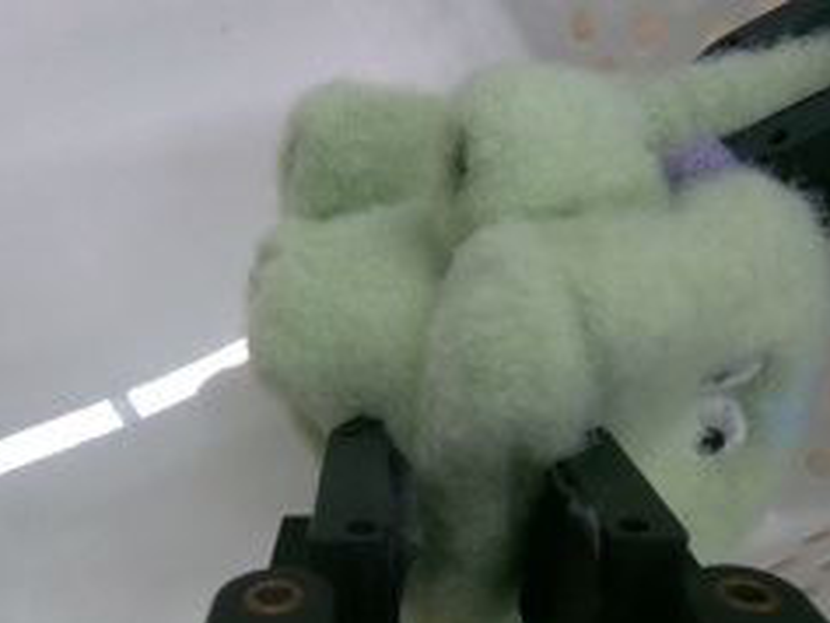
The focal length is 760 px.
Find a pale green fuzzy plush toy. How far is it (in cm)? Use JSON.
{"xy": [541, 278], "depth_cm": 8.2}
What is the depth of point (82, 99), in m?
0.177
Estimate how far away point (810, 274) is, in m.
0.089
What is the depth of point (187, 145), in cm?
18.3
